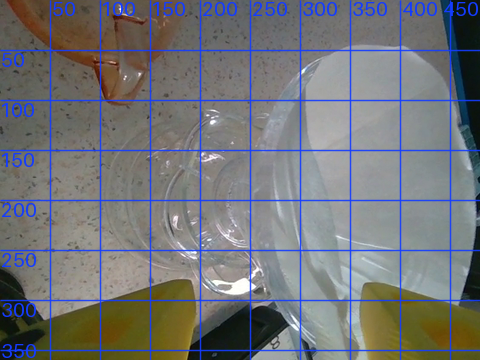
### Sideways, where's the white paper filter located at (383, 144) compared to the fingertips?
That's 44 mm right.

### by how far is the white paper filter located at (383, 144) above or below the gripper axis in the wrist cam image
22 mm up in the wrist view.

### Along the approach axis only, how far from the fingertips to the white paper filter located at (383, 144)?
Close to 64 mm.

